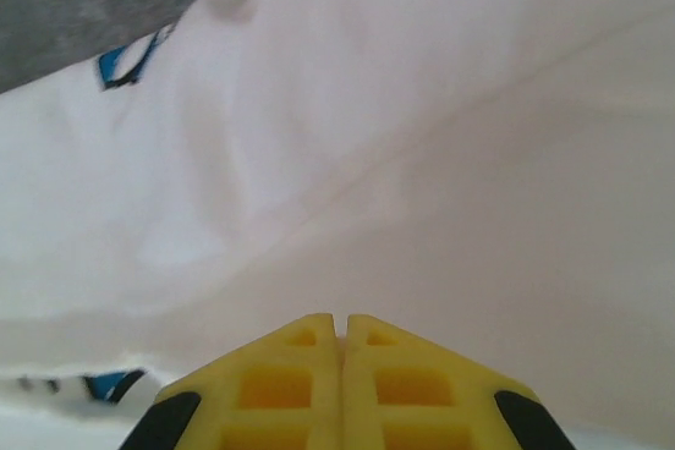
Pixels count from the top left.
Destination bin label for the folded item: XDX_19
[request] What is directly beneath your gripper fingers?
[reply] A pale, wrinkled cloth is beneath the gripper fingers.
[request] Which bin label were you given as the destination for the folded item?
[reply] The destination bin label is XDX_19.
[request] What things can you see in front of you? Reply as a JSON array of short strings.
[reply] ["pale cloth with blue and black printed markings", "grey surface", "yellow gripper fingers"]
[request] Camera-to-white cloth at (438, 114) range (mm)?
[reply] It's roughly 146 mm from the lens.
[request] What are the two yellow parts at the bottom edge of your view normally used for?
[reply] They are gripper fingers, normally used for grasping and holding objects.
